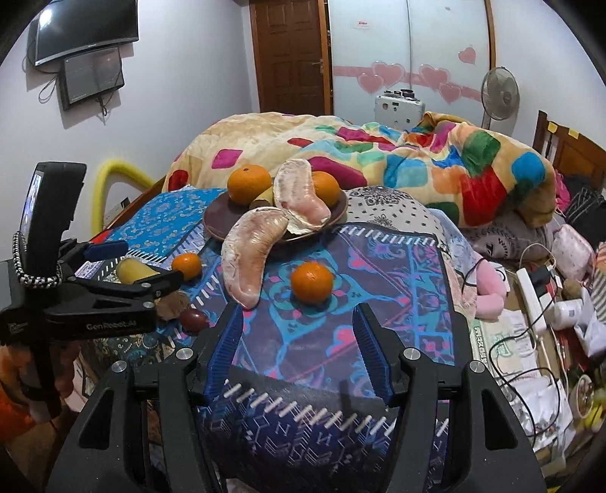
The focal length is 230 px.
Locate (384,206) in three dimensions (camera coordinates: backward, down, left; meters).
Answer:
(-0.307, -0.064, -0.124)

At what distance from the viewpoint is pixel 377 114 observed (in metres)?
1.43

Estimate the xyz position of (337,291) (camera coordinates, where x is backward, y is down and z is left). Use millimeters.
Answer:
(-210, 37, -38)

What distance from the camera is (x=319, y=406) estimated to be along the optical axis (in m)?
0.13

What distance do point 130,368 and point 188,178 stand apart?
2.511 feet

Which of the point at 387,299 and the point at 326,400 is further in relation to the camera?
the point at 387,299

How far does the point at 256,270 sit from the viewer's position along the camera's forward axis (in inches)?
8.29

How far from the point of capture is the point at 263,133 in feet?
2.51

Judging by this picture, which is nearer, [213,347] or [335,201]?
[213,347]

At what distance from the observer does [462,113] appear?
1.37 m

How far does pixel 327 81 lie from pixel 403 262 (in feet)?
6.58

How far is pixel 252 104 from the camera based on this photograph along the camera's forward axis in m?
2.44

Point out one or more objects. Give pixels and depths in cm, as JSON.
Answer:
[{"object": "small orange", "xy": [313, 283], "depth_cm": 18.8}, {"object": "small dark red fruit", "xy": [194, 319], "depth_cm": 17.6}, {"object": "colourful blanket", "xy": [379, 159], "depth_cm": 54.0}]

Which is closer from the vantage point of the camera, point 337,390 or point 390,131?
point 337,390

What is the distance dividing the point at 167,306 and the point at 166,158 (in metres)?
1.64

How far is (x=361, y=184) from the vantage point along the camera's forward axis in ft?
1.62

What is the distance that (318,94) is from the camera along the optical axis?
2.18 metres

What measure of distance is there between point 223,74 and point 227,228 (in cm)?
235.1
